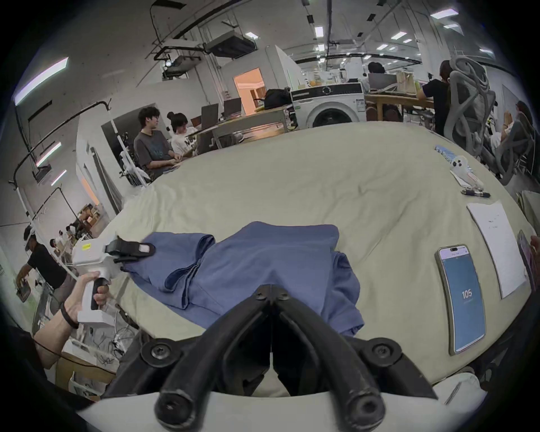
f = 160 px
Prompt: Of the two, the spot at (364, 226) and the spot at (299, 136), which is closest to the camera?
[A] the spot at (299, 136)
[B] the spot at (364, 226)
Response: B

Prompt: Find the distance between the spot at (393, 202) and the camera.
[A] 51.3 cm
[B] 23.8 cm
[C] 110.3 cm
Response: B

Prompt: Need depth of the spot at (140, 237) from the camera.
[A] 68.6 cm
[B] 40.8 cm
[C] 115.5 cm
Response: B

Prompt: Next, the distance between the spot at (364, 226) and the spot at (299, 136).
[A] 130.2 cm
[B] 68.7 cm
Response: B

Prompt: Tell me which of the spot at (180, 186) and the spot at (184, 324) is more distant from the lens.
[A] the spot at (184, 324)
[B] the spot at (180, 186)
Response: B

